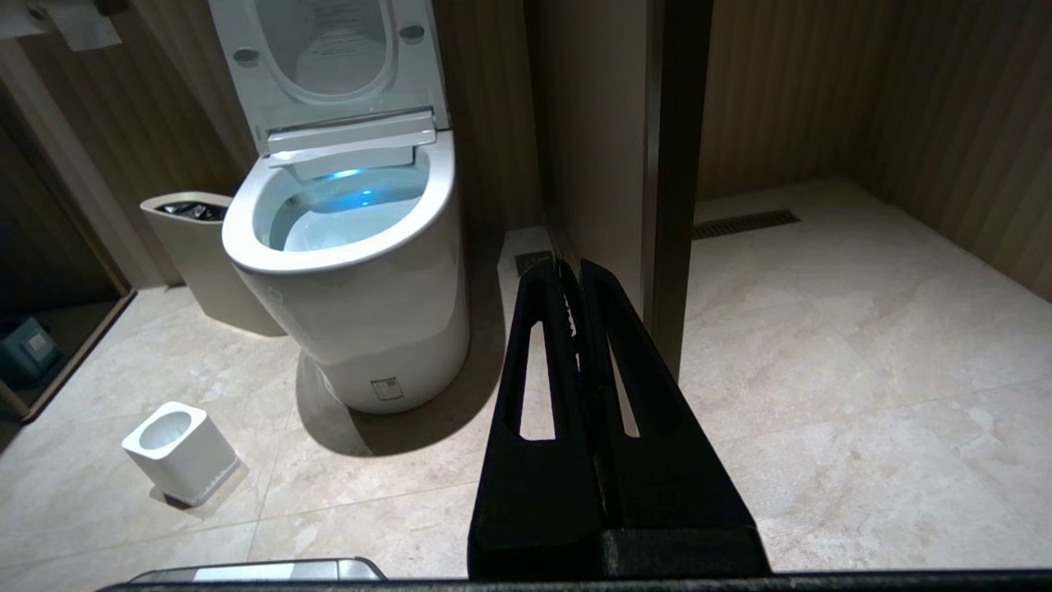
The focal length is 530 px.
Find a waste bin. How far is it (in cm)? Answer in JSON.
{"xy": [195, 227], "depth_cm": 109.2}
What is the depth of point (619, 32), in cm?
53.9
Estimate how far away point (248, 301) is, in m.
1.195
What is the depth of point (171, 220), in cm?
112.3
